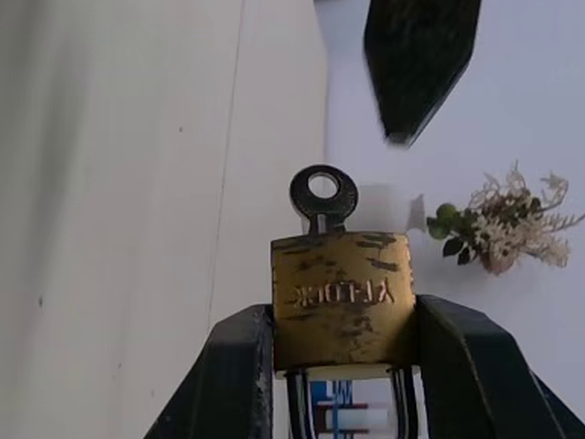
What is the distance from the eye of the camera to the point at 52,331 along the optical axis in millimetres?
196

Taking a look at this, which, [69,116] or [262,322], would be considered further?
[69,116]

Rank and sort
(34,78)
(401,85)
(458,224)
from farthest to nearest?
(458,224), (34,78), (401,85)

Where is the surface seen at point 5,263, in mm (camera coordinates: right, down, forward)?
(-85, 13, 175)

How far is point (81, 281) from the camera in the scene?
217 mm

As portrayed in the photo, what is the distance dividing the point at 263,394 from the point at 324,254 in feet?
0.11

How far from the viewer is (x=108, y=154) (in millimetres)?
249

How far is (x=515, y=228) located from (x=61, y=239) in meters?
0.57

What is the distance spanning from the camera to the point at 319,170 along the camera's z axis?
123mm

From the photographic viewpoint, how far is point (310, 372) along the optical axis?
9.9 cm

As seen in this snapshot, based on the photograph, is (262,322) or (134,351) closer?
(262,322)

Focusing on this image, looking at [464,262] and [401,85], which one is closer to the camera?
[401,85]

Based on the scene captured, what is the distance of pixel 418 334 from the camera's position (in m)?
0.10

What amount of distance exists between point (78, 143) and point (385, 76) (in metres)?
0.14

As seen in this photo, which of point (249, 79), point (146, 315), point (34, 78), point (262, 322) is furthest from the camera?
point (249, 79)

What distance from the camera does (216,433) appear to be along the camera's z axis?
0.07 m

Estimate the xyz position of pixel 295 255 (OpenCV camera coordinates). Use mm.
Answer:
(1, 6, 103)

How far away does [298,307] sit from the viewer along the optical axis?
0.10 m

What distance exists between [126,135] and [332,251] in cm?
18.8

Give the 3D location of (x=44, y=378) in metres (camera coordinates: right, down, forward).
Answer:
(-0.080, 0.051, 0.187)

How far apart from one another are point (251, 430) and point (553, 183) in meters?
0.77

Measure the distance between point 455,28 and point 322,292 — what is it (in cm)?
6.6

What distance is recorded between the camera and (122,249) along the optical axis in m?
0.25
